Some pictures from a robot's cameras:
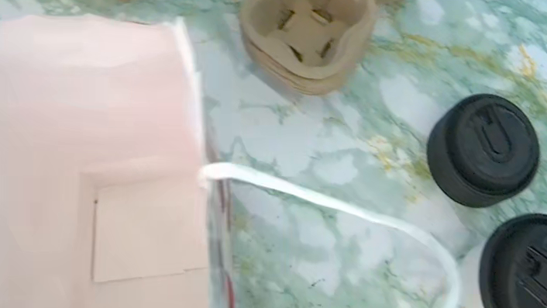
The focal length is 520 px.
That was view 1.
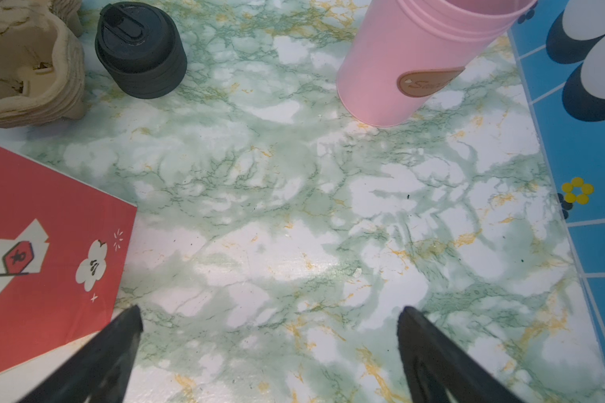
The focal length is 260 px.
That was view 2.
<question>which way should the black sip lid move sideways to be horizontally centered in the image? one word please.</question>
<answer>right</answer>
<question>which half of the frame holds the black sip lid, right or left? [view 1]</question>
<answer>right</answer>
